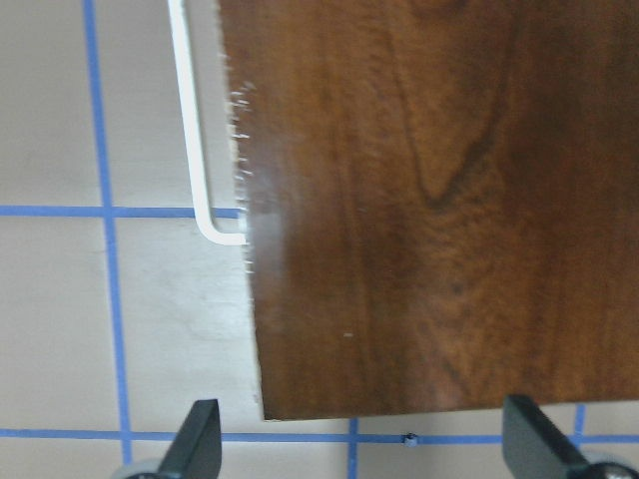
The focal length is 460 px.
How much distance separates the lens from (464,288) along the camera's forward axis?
244mm

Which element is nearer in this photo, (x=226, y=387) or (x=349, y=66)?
(x=349, y=66)

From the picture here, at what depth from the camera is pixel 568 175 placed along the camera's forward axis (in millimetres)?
233

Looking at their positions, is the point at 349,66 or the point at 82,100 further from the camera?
the point at 82,100

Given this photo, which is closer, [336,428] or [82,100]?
[82,100]

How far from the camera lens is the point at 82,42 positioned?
1.374 ft

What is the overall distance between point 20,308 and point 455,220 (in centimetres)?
44.3

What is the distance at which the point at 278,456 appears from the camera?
49.7 cm

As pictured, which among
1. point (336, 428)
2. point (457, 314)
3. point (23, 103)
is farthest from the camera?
point (336, 428)

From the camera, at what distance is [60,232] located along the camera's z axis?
45.0cm

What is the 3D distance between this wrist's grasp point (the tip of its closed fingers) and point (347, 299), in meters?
0.088

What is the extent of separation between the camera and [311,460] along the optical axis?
0.498 metres

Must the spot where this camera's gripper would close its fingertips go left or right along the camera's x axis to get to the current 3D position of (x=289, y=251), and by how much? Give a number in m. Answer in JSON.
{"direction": "left", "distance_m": 0.030}

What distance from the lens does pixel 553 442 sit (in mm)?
115

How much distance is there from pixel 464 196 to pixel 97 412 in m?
0.446

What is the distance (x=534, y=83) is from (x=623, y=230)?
90mm

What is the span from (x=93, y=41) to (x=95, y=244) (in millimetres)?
189

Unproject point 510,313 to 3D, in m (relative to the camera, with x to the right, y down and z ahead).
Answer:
(0.100, 0.039, 0.247)

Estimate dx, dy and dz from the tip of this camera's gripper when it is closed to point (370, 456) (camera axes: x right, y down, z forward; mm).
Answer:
(40, 174, 338)

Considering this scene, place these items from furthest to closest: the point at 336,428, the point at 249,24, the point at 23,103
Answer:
1. the point at 336,428
2. the point at 23,103
3. the point at 249,24

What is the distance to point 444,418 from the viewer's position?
49.2 centimetres

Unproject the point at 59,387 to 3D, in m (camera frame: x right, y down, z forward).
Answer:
(-0.273, 0.152, 0.480)

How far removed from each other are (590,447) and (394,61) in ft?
1.617

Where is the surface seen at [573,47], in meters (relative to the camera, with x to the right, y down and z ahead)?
(0.121, -0.093, 0.222)

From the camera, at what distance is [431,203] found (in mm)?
235

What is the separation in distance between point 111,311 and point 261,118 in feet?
1.077

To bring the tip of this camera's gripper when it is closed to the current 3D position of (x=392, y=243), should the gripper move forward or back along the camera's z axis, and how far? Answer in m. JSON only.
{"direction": "forward", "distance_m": 0.079}
